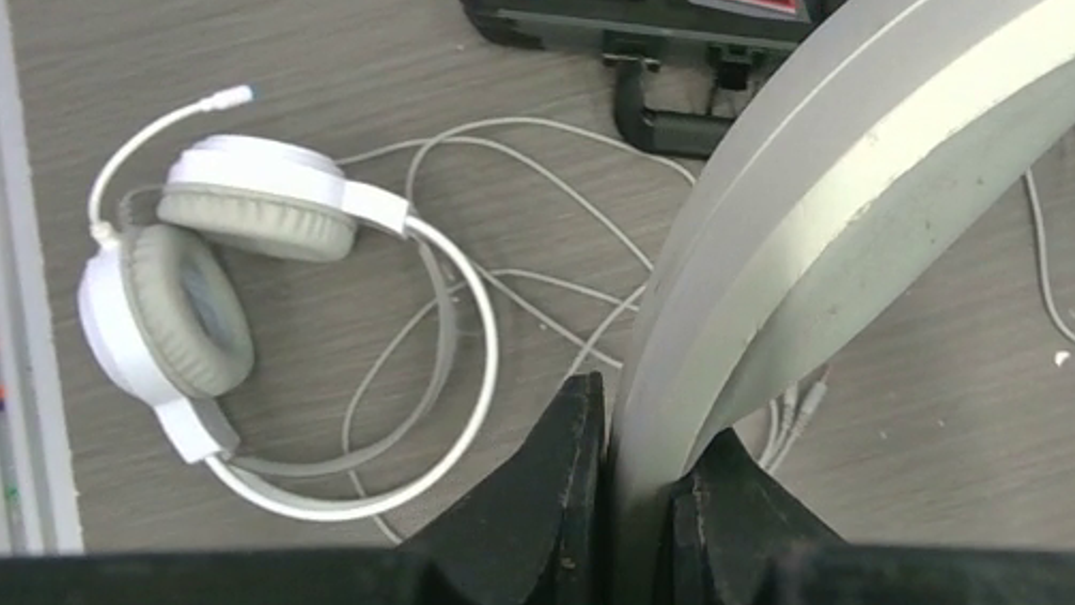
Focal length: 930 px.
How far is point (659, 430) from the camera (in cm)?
10.1
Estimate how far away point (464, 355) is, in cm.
55.2
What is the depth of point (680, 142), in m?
0.553
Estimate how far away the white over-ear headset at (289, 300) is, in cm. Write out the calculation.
Actual size ≈ 17.6 cm
Endpoints: (180, 457), (371, 186)
Apparent size = √((371 - 180)² + (457 - 186)²) = 332 px
Depth = focal length · actual size / apparent size = 930 · 17.6 / 332 = 49.3 cm
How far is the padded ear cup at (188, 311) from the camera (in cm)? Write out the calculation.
Actual size ≈ 9.4 cm
Endpoints: (152, 226), (222, 391)
Apparent size = √((222 - 152)² + (391 - 226)²) = 179 px
Depth = focal length · actual size / apparent size = 930 · 9.4 / 179 = 48.8 cm
